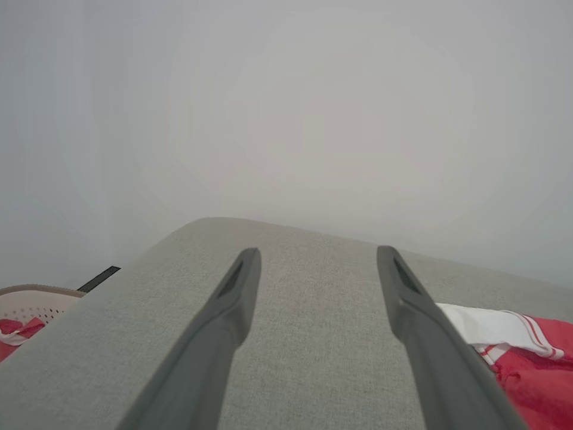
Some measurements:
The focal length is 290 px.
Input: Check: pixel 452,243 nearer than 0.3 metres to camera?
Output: No.
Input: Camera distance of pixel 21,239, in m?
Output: Its depth is about 0.640 metres.
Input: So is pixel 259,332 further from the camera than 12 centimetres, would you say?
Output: Yes.
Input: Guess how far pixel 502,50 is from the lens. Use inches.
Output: Looks like 18.5 inches.
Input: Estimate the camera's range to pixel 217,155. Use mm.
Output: Maybe 683 millimetres.
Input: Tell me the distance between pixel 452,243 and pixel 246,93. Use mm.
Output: Roughly 566 millimetres in a straight line.
